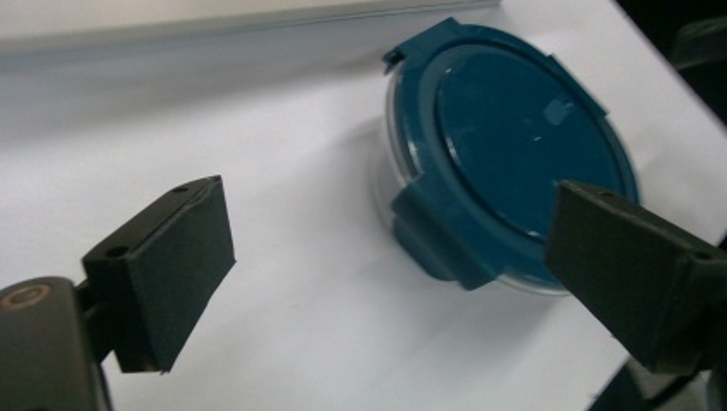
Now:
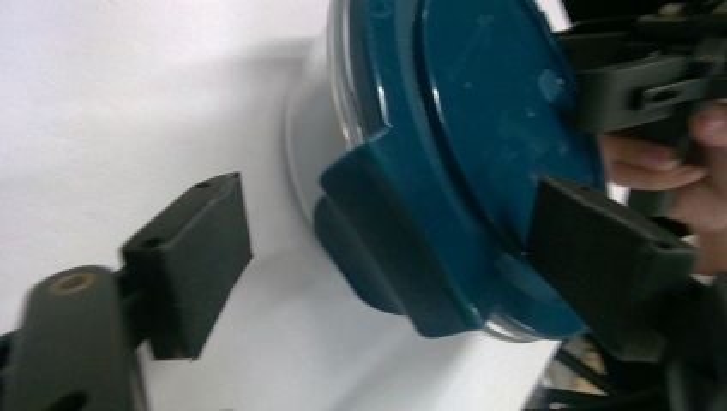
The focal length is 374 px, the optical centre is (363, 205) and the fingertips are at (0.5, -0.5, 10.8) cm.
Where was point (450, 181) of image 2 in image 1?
[468, 194]
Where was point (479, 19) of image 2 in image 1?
[485, 83]
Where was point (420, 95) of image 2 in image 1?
[442, 149]
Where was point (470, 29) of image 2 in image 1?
[477, 94]
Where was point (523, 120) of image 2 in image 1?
[532, 144]
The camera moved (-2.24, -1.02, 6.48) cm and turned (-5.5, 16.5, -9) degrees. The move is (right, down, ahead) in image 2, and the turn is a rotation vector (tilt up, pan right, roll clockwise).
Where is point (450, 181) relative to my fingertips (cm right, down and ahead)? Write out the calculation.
In image 1: (468, 194)
Lens distortion: small
Without the rotation = (468, 194) rotated by (5.5, -16.5, 9) degrees = (361, 167)
Disparity in x = 361 - 450 = -89 px
Pixels from centre = 361 - 363 = -2 px
Depth = (focal length * move right - pixels from centre * move ahead) / disparity = (374 * (-2.24) - (-2) * 6.48) / (-89) = (-837.76 - (-12.96)) / (-89) = -824.8 / (-89) = 9.3 cm
Right of the camera = (x - centre x) * depth / focal length = (450 - 363) * 9.3 / 374 = 2.2 cm
Down from the camera = (y - centre y) * depth / focal length = (181 - 205) * 9.3 / 374 = -0.6 cm
From the fingertips = (right, down, depth) - fingertips = (2.2, -0.6, 9.3) - (0.5, -0.5, 10.8) = (1.7, -0.1, -1.5) cm
Would the fingertips close on that exact spot? yes
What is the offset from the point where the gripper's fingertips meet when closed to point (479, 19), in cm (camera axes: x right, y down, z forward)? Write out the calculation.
In image 1: (485, 83)
Lens distortion: small
Without the rotation = (485, 83) rotated by (5.5, -16.5, 9) degrees = (395, 62)
Disparity in x = 395 - 479 = -84 px
Pixels from centre = 395 - 363 = 32 px
Depth = (focal length * move right - pixels from centre * move ahead) / disparity = (374 * (-2.24) - 32 * 6.48) / (-84) = (-837.76 - 207.36) / (-84) = -1045.12 / (-84) = 12.4 cm
Right of the camera = (x - centre x) * depth / focal length = (479 - 363) * 12.4 / 374 = 3.8 cm
Down from the camera = (y - centre y) * depth / focal length = (19 - 205) * 12.4 / 374 = -6.2 cm
From the fingertips = (right, down, depth) - fingertips = (3.8, -6.2, 12.4) - (0.5, -0.5, 10.8) = (3.3, -5.7, 1.6) cm
Would the fingertips close on that exact spot? no
